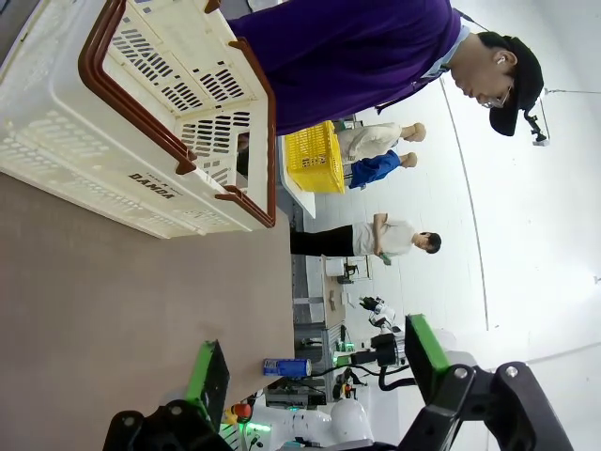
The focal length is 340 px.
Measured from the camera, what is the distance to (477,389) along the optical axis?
0.093 meters

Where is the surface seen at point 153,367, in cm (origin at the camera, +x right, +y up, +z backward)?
(-19.4, -18.5, -41.5)

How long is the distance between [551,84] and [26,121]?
4.428 m

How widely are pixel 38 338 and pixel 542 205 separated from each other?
384.6 centimetres

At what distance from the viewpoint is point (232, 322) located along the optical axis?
2.224 feet

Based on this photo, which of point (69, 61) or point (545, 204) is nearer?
point (69, 61)

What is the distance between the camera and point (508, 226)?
9.750 feet

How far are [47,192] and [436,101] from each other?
3.786 meters

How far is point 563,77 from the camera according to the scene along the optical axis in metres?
2.784

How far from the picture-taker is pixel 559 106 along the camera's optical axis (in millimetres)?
2811

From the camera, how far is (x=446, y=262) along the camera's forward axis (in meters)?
3.160

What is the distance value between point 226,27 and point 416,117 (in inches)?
134.91

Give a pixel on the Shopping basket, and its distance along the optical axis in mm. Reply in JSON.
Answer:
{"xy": [112, 161], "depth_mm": 241}

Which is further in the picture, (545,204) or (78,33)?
(545,204)

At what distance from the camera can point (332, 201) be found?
3.619 metres

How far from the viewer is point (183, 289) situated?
52.4cm

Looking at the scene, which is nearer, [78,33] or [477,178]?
[78,33]

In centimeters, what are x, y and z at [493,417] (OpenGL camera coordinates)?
(6.7, -6.3, -9.0)
